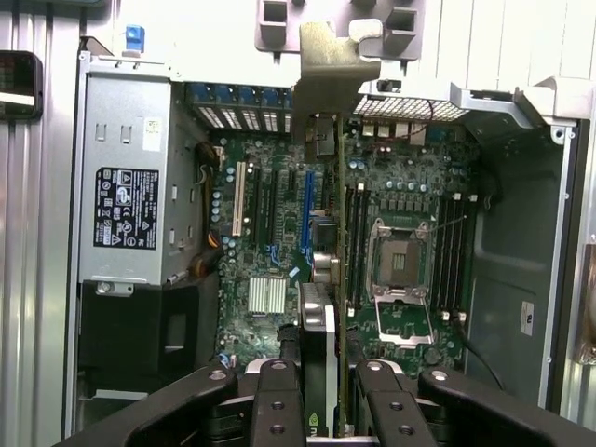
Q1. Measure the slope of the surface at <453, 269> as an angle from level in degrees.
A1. Around 1°.

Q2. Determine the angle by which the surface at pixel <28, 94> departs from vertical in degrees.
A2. Around 81°.

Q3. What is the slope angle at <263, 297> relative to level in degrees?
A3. Around 4°.

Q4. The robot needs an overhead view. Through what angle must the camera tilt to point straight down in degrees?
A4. Around 2°.

